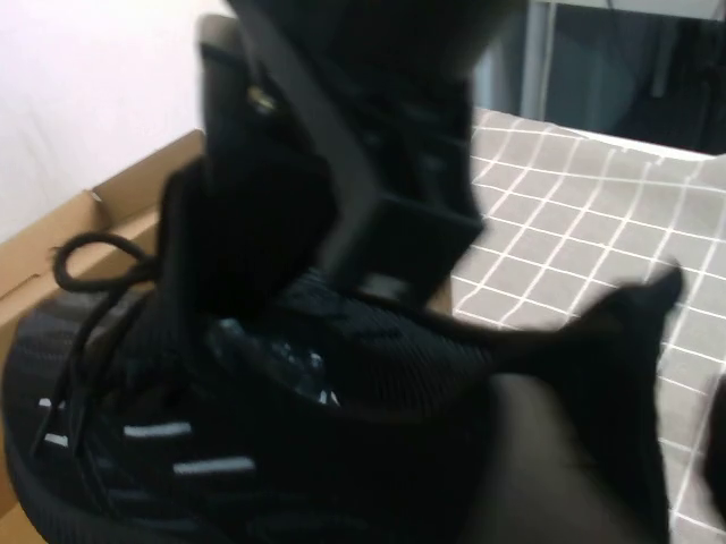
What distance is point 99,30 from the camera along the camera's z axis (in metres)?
0.624

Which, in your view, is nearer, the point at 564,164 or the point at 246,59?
the point at 246,59

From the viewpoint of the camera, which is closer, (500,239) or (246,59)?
(246,59)

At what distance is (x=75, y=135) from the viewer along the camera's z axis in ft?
2.103

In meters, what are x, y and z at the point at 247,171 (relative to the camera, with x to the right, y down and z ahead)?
(-0.025, -0.026, 0.154)

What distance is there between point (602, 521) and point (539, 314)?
506mm

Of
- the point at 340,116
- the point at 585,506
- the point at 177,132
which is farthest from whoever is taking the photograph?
the point at 177,132

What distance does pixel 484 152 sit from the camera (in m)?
0.741

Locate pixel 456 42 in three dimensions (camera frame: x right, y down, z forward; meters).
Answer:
(0.020, -0.050, 0.142)

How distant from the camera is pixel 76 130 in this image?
0.641 meters

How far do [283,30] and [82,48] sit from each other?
563mm

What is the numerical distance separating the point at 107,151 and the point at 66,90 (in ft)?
0.231

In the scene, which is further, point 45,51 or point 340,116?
point 45,51

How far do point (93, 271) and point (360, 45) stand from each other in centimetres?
39.1

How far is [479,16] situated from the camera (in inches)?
5.57

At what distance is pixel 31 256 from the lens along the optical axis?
2.097 ft

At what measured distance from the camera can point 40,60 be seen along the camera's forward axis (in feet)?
1.947

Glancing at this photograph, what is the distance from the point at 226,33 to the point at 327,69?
2.3 cm

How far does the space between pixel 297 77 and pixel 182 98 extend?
0.618m

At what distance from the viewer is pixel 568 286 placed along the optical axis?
0.579 m

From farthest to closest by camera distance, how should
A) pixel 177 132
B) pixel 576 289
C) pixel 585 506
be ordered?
1. pixel 177 132
2. pixel 576 289
3. pixel 585 506

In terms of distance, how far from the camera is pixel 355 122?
5.28 inches

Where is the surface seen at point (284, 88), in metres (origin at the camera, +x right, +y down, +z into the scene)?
(-0.015, -0.039, 0.135)
